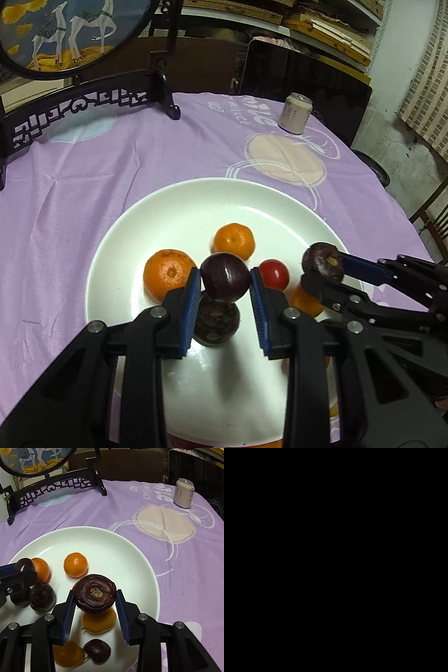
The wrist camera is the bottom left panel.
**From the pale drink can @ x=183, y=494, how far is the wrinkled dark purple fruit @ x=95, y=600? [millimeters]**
Roughly 390 mm.

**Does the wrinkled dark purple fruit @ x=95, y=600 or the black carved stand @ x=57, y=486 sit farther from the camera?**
The black carved stand.

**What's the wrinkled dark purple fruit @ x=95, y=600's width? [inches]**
Roughly 1.5 in.

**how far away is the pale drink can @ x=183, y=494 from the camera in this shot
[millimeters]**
Roughly 273 mm.

